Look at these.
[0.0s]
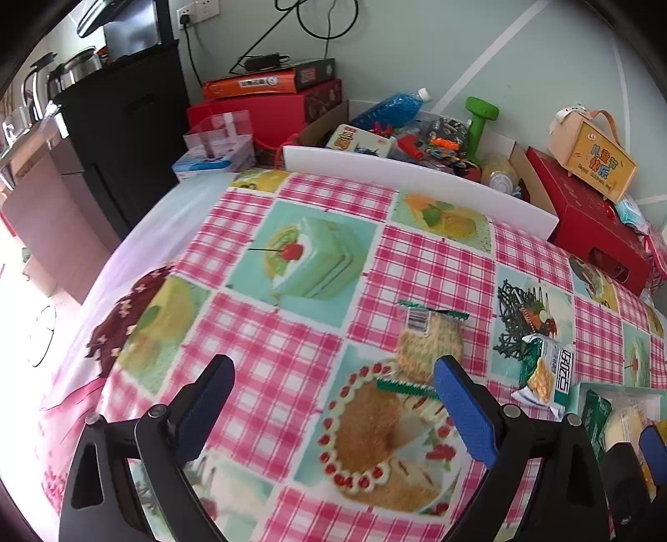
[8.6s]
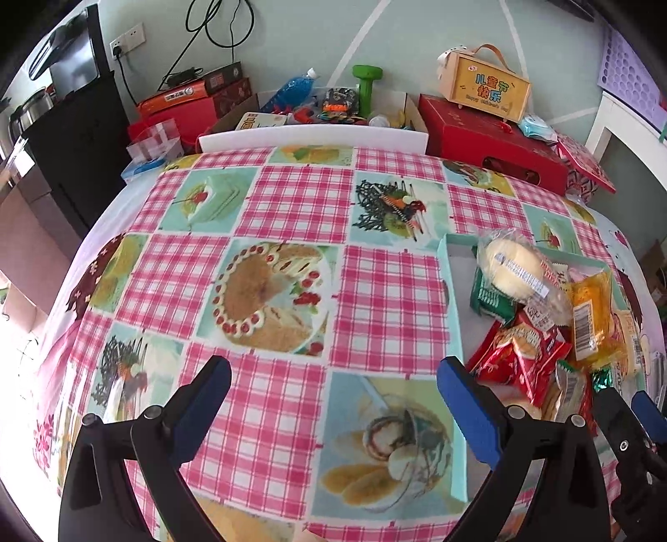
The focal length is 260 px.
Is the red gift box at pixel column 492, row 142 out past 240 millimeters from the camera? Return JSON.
{"value": true}
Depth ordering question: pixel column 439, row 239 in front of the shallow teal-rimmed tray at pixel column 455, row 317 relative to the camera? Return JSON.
{"value": false}
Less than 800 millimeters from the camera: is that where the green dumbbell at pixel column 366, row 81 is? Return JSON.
{"value": true}
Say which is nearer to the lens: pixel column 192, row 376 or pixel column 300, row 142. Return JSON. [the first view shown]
{"value": "pixel column 192, row 376"}
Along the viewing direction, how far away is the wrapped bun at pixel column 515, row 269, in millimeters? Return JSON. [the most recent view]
{"value_mm": 153}
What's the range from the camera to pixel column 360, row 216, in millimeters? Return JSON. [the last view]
{"value_mm": 279}
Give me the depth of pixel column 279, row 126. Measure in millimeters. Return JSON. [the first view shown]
{"value_mm": 406}
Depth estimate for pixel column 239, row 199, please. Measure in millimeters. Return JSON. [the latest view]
{"value_mm": 296}
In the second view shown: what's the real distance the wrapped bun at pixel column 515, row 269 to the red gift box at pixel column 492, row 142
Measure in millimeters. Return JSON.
{"value_mm": 373}
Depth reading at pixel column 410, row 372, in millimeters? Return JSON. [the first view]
{"value_mm": 171}
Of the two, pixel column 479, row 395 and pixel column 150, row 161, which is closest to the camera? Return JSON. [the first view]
{"value": "pixel column 479, row 395"}
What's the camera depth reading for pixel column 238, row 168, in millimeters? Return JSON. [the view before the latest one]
{"value_mm": 415}
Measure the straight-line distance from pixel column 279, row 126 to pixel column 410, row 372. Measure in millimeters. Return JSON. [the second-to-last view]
{"value_mm": 458}
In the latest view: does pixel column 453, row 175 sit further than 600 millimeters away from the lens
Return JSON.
{"value": false}
